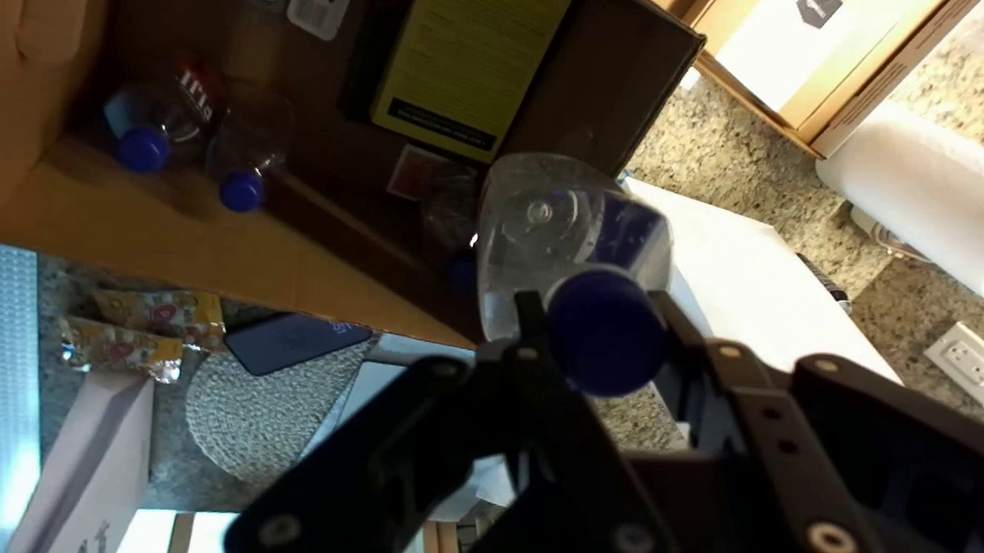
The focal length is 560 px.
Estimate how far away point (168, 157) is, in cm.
48.5
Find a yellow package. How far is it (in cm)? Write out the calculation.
Pixel: (468, 69)
Opposite edges: (400, 33), (529, 85)
Size in the image = sqrt((529 - 400)**2 + (85 - 33)**2) = 139 px
Real size ~ 14.1 cm
Depth = focal length * real size / size in the image = 560 * 14.1 / 139 = 56.8 cm
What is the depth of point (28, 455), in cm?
67.0
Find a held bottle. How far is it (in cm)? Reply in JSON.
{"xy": [538, 223], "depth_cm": 19.4}
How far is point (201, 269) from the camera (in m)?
0.419
